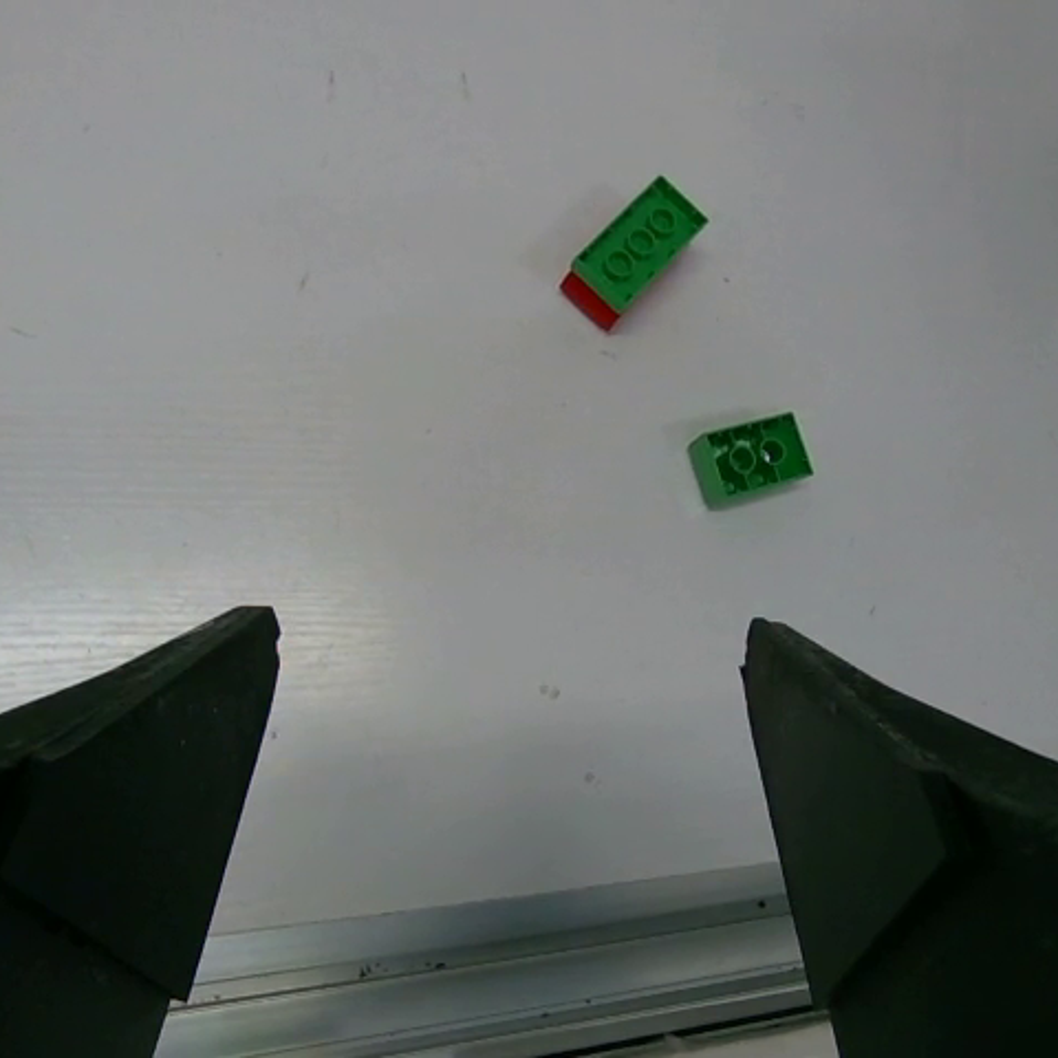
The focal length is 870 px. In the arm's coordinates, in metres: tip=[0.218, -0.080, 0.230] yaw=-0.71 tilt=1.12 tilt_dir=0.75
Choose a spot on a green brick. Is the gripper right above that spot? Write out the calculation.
Green brick: pixel (651, 232)
Spot straight below the gripper: (403, 690)
Offset right in the picture ≈ 0.100 m
Offset up in the picture ≈ 0.207 m
Picture right, in the arm's axes = (cos(yaw), sin(yaw)) = (cos(-0.71), sin(-0.71)) = (0.758, -0.652)
Picture up, in the arm's axes = (-sin(yaw), cos(yaw)) = (0.652, 0.758)
Move = offset right · picture right + offset up · picture up = 0.100 · (0.758, -0.652) + 0.207 · (0.652, 0.758) = (0.211, 0.092) m
Target = tip + move = (0.218, -0.080) + (0.211, 0.092) = (0.429, 0.012) m
Length of the move = √(0.211² + 0.092²) = 0.230 m
Lined up (within 0.02 m)? 0.230 ≥ 0.02, so no
